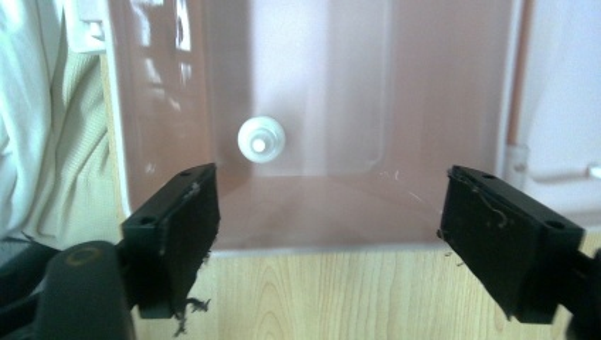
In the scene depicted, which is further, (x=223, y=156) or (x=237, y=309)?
(x=237, y=309)

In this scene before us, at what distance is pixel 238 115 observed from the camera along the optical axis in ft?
0.792

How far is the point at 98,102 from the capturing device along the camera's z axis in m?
0.266

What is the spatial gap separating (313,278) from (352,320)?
5.8 cm

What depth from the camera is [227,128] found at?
0.243 metres

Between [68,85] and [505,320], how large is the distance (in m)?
0.450

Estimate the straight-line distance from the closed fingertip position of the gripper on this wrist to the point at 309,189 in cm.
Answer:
12.7

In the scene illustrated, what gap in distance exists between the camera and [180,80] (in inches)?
8.84

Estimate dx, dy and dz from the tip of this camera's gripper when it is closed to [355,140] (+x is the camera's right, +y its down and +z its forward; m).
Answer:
(0.036, -0.030, 0.138)

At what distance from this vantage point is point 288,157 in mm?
251

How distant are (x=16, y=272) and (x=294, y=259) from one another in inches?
14.87

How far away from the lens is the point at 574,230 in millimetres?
65

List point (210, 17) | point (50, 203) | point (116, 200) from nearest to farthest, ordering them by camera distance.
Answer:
point (210, 17), point (116, 200), point (50, 203)

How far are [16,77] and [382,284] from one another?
1.113ft

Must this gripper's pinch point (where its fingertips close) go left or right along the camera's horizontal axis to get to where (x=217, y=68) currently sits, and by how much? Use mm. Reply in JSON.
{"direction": "left", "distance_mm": 71}

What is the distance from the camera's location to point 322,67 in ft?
0.779

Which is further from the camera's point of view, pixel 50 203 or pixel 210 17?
pixel 50 203

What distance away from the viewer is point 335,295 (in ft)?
0.919

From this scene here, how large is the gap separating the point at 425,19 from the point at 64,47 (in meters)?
0.283

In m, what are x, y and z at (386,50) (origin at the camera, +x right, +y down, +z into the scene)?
(0.067, -0.092, 0.237)

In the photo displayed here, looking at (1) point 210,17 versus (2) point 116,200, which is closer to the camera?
(1) point 210,17

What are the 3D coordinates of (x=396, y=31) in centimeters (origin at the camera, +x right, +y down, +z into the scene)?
(7.3, -10.5, 23.4)

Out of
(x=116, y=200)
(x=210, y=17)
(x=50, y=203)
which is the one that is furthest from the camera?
(x=50, y=203)

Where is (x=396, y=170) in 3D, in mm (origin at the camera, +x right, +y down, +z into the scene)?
(78, 1, 251)

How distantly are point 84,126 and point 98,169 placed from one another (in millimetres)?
39

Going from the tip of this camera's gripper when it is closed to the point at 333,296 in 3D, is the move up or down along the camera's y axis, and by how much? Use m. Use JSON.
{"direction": "down", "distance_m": 0.110}

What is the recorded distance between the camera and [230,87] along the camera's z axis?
237 millimetres
